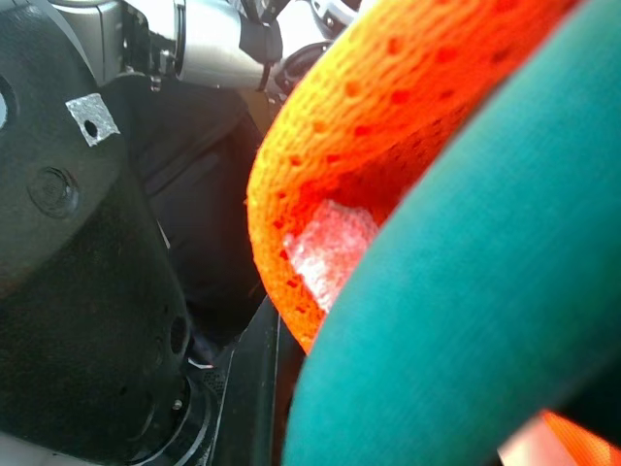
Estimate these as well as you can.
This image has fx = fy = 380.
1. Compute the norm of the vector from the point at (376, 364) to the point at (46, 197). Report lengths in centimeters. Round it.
Straight line: 17 cm.
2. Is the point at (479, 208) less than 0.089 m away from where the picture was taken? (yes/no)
yes
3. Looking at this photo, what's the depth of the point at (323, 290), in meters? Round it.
0.07 m, roughly.
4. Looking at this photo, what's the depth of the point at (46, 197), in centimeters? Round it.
16 cm or so.
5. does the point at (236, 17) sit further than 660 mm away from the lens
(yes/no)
no
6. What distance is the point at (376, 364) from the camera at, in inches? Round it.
The camera is 2 in from the point at (376, 364).
